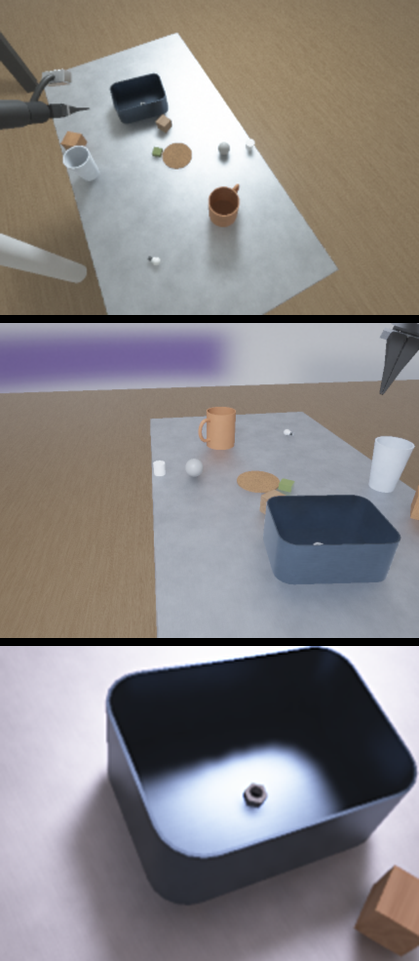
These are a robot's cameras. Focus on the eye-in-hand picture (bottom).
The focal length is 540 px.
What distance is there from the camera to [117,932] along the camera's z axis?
0.335 m

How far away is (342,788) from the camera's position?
41.0 centimetres

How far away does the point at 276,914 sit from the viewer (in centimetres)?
35.4

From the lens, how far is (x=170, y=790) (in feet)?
1.271

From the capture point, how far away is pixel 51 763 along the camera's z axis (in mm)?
388

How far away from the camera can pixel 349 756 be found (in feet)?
1.354

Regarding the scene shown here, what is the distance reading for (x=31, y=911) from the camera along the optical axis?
1.100 feet

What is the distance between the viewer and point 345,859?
382 millimetres

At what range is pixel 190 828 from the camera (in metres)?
0.374
